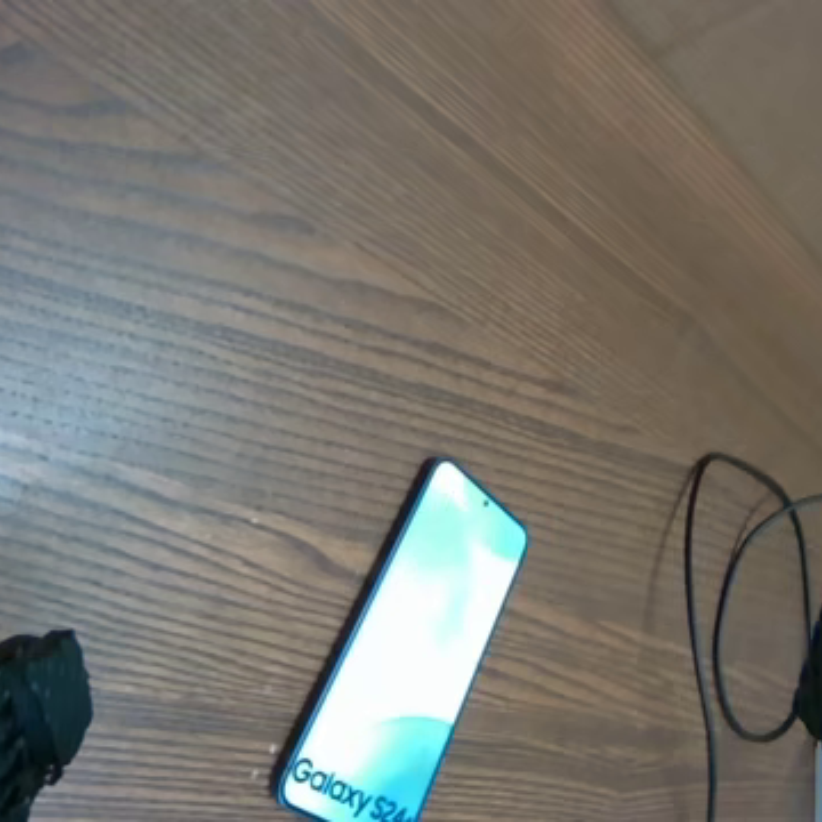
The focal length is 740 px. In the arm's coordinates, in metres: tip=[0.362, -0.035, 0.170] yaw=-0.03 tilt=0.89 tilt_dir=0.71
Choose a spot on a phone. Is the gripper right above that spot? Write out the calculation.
Phone: pixel (364, 756)
Going straight down, the gripper lands at: (21, 559)
Error right in the picture ≈ 0.129 m
Error up in the picture ≈ -0.087 m
Picture right, in the arm's axes = (cos(yaw), sin(yaw)) = (cos(-0.03), sin(-0.03)) = (1.000, -0.030)
Picture up, in the arm's axes = (-sin(yaw), cos(yaw)) = (0.030, 1.000)
Move = error right · picture right + error up · picture up = 0.129 · (1.000, -0.030) + (-0.087) · (0.030, 1.000) = (0.126, -0.091) m
New position = tip + move = (0.362, -0.035) + (0.126, -0.091) = (0.488, -0.126) m
Length of the move = √(0.126² + (-0.091)²) = 0.155 m
Lined up (within 0.02 m)? 0.155 ≥ 0.02, so no
